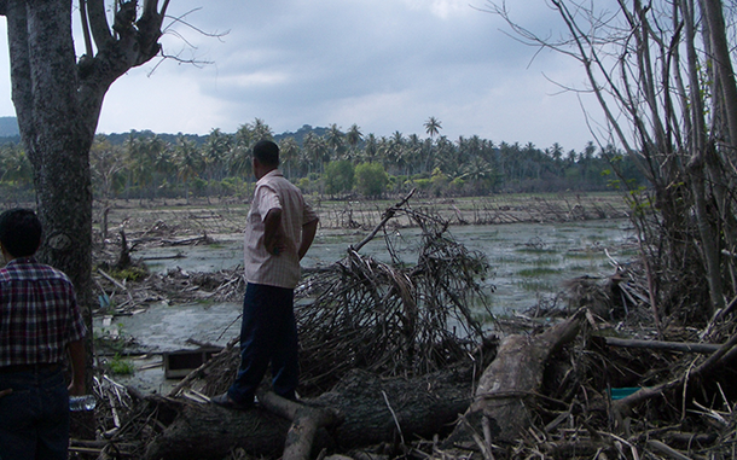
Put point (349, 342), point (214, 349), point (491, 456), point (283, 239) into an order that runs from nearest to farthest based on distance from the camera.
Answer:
1. point (491, 456)
2. point (283, 239)
3. point (349, 342)
4. point (214, 349)

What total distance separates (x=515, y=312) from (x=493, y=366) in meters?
6.74

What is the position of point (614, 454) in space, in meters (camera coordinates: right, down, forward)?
(1.29, 1.18, 2.97)

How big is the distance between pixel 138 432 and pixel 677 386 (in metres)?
3.65

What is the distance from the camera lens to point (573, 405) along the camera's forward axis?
366cm

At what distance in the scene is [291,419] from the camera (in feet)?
11.0

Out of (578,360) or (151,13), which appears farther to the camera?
(151,13)

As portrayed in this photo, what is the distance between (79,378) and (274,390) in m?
1.13

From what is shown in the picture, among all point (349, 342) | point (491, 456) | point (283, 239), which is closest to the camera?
point (491, 456)

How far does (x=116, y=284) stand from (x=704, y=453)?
12.8 meters

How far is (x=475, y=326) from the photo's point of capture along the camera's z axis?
195 inches

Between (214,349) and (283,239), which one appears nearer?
(283,239)

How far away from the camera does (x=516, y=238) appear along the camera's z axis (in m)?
30.6

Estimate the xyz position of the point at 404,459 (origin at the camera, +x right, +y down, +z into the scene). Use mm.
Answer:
(206, 1323, 3280)

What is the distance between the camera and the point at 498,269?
1802 cm

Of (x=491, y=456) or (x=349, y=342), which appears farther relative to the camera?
(x=349, y=342)

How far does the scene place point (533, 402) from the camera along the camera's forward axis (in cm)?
361

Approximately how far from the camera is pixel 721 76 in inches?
161

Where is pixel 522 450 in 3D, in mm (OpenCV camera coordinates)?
(818, 1173, 3011)

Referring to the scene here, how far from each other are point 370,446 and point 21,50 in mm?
3914

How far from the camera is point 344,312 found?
477 centimetres

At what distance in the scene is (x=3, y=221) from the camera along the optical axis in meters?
2.66

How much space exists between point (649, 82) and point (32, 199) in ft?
219
